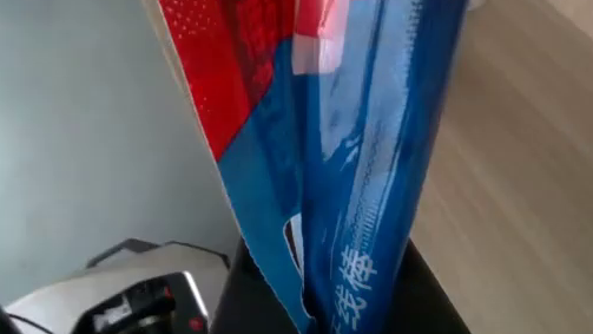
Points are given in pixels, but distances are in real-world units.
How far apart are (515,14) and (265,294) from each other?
594 millimetres

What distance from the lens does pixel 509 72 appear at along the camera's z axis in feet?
1.621

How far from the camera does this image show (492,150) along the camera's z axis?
17.55 inches

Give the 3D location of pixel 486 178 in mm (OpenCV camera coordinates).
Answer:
(207, 13, 430)

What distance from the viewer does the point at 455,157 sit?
1.459 feet

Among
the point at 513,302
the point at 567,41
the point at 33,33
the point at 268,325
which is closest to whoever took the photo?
the point at 268,325

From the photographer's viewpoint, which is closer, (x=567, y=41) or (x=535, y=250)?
(x=535, y=250)

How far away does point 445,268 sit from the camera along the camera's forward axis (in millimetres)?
387

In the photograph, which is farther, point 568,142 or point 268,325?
point 568,142

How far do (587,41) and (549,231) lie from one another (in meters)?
0.249

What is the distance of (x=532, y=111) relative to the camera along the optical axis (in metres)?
0.466

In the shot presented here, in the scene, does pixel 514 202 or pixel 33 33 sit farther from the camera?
pixel 33 33

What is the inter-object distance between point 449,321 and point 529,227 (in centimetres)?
39.3

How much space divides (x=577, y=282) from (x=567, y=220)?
64mm

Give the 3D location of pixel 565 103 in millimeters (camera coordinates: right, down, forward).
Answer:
(314, -74, 467)

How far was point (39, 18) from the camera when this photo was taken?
5.807ft

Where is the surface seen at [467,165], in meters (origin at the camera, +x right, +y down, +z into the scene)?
(0.190, -0.001, 0.439)

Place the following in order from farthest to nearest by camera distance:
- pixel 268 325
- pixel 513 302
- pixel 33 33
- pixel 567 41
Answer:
pixel 33 33
pixel 567 41
pixel 513 302
pixel 268 325

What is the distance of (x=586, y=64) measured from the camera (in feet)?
1.608

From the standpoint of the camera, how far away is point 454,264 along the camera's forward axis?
389 millimetres

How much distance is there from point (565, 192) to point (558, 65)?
174mm

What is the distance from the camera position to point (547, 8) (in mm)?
516

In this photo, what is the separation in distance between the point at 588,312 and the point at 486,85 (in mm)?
268
